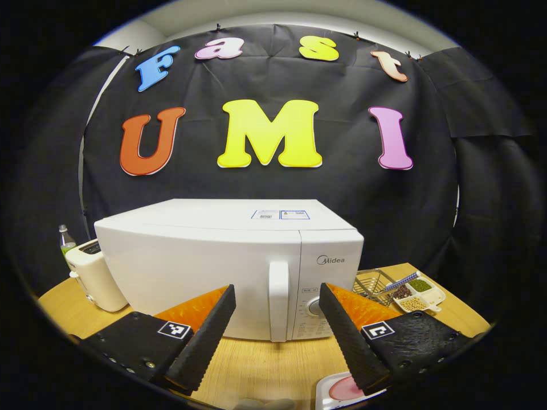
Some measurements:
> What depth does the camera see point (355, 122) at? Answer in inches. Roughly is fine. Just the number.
21
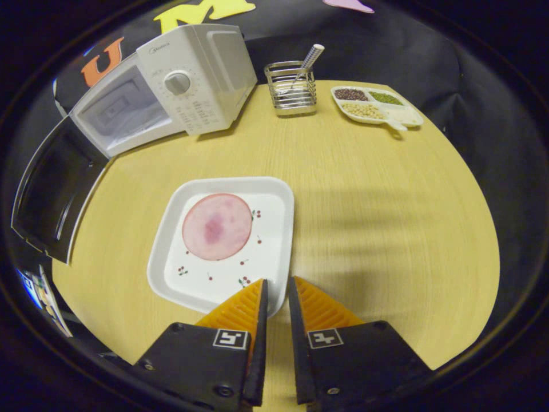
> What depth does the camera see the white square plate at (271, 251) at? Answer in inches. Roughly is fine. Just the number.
6
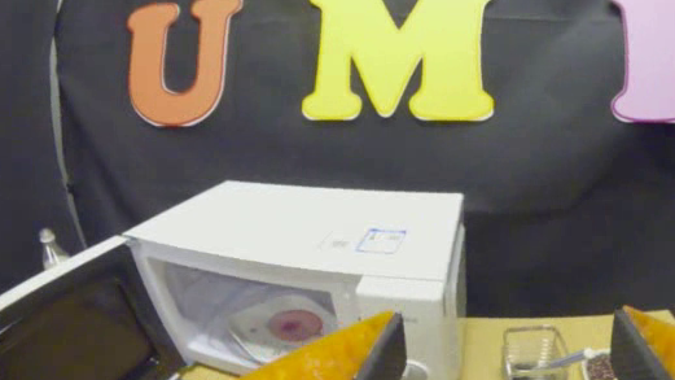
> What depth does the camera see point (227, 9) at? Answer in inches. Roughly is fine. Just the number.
30
